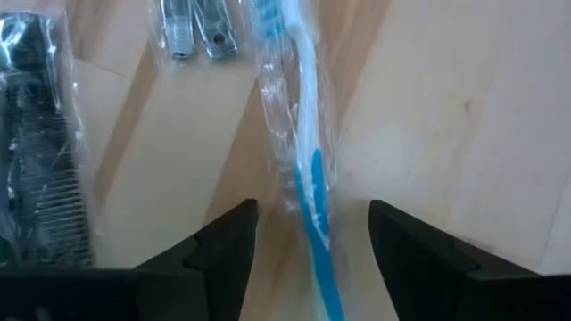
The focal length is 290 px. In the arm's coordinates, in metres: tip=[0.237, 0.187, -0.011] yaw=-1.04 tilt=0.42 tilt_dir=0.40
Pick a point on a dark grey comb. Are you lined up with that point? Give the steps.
Dark grey comb: pixel (45, 235)
Spot straight below the gripper: (313, 210)
Error right in the image ≈ -0.098 m
Error up in the image ≈ -0.009 m
Image right, in the arm's axes = (cos(yaw), sin(yaw)) = (cos(-1.04), sin(-1.04)) = (0.506, -0.862)
Image up, in the arm's axes = (-sin(yaw), cos(yaw)) = (0.862, 0.506)
Move = error right * image right + error up * image up = -0.098 * (0.506, -0.862) + (-0.009) * (0.862, 0.506) = (-0.057, 0.080) m
New position = tip + move = (0.237, 0.187) + (-0.057, 0.080) = (0.180, 0.267) m
Distance to move = sqrt((-0.057)^2 + 0.080^2) = 0.098 m
Lined up (within 0.02 m)? 0.098 >= 0.02, so no
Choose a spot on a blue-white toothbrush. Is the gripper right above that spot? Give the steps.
Blue-white toothbrush: pixel (280, 23)
Spot straight below the gripper: (313, 210)
Error right in the image ≈ -0.013 m
Error up in the image ≈ 0.069 m
Image right, in the arm's axes = (cos(yaw), sin(yaw)) = (cos(-1.04), sin(-1.04)) = (0.506, -0.862)
Image up, in the arm's axes = (-sin(yaw), cos(yaw)) = (0.862, 0.506)
Move = error right * image right + error up * image up = -0.013 * (0.506, -0.862) + 0.069 * (0.862, 0.506) = (0.053, 0.046) m
New position = tip + move = (0.237, 0.187) + (0.053, 0.046) = (0.290, 0.233) m
Distance to move = sqrt(0.053^2 + 0.046^2) = 0.070 m
Lined up (within 0.02 m)? 0.070 >= 0.02, so no
